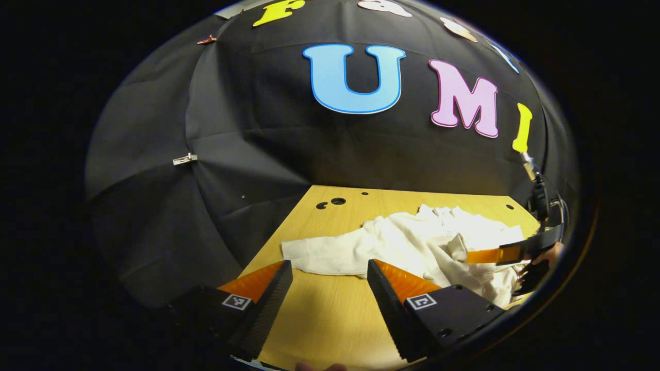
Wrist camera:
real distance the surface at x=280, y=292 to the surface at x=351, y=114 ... 54.1 cm.
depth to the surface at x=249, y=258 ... 63.3 cm.
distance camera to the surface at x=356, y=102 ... 44.5 cm.
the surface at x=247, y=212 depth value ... 65.2 cm.
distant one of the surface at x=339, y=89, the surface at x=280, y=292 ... The surface at x=339, y=89.
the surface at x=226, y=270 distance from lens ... 54.7 cm.
